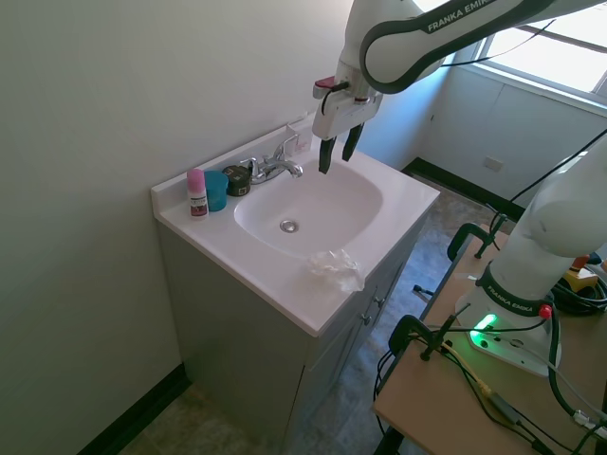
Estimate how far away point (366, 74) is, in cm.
57.2
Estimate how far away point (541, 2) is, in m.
0.444
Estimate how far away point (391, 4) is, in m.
0.590
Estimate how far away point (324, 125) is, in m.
0.674
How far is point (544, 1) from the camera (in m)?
0.443
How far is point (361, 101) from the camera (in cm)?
70.3
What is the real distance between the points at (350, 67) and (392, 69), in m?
0.144
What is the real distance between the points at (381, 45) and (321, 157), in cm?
27.5
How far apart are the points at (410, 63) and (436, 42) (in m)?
0.042
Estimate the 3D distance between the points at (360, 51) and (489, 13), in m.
0.220
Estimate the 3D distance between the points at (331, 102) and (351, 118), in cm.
8.5
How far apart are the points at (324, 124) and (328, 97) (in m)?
0.048
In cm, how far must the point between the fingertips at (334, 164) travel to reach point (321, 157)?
6.3
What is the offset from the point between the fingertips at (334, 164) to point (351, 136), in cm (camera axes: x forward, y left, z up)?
-1.1, -3.6, 5.8
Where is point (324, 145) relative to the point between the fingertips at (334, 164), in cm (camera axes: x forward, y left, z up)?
-8.0, 2.6, 2.4
